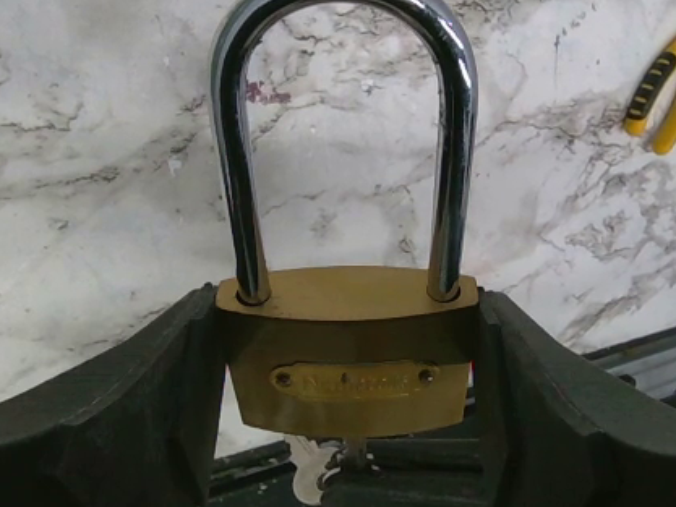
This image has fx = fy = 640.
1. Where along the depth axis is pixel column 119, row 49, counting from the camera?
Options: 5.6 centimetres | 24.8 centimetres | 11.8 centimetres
24.8 centimetres
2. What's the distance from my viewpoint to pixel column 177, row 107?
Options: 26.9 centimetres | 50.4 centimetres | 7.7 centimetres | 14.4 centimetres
26.9 centimetres
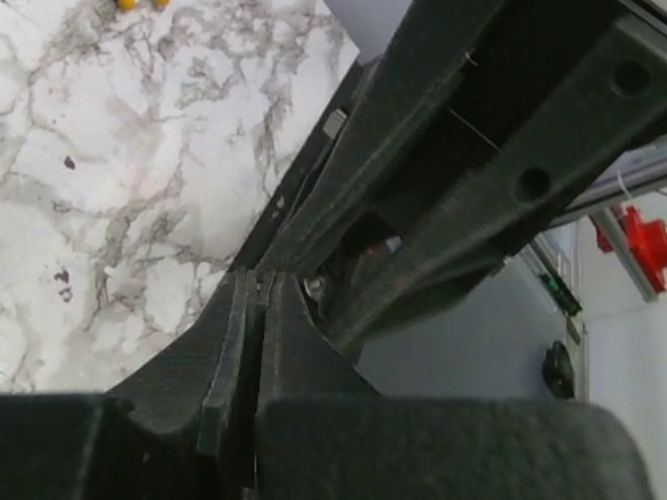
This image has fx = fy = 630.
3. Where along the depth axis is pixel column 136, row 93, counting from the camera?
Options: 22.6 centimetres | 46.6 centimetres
46.6 centimetres
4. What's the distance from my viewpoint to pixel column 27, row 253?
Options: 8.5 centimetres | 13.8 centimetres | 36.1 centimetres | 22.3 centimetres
36.1 centimetres
